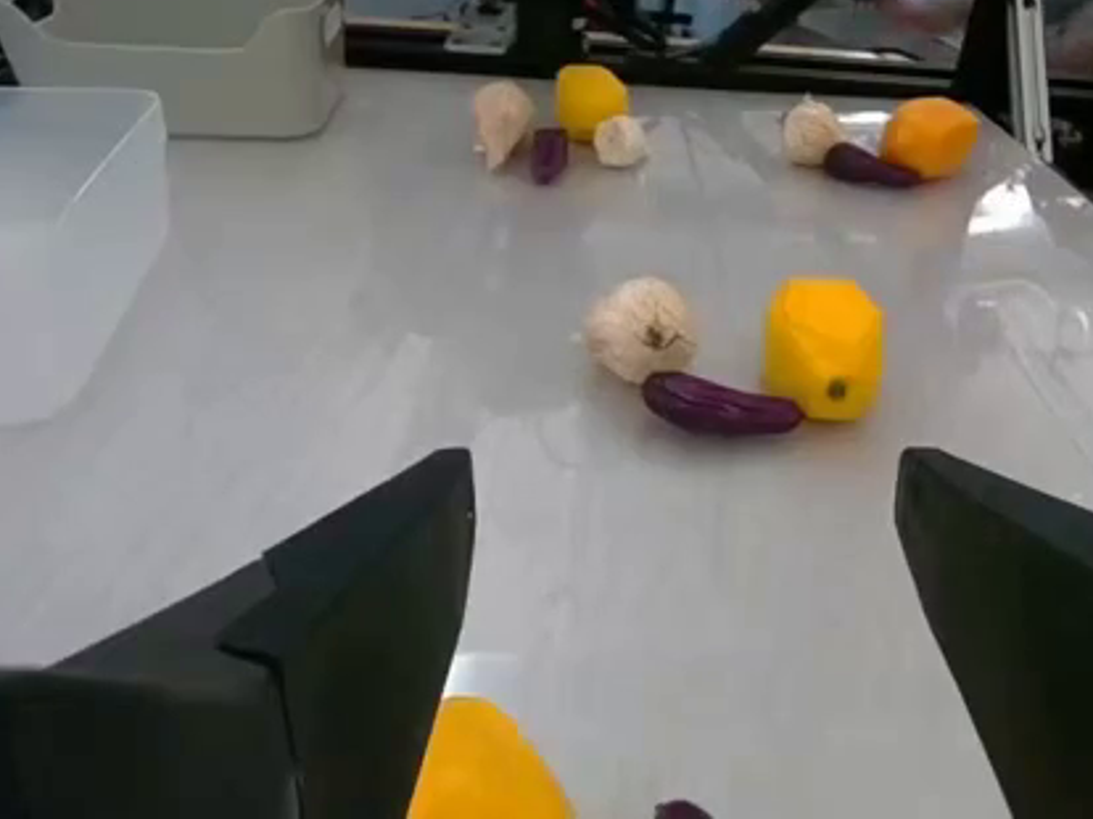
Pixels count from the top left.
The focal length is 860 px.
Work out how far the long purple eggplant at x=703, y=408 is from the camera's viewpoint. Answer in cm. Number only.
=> 31.7
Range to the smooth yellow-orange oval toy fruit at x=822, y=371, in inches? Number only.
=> 12.6
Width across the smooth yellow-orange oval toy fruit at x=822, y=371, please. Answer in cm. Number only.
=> 4.5
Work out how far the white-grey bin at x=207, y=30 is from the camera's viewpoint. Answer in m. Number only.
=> 0.621
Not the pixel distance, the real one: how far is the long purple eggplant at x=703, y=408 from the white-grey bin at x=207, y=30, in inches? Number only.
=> 20.3
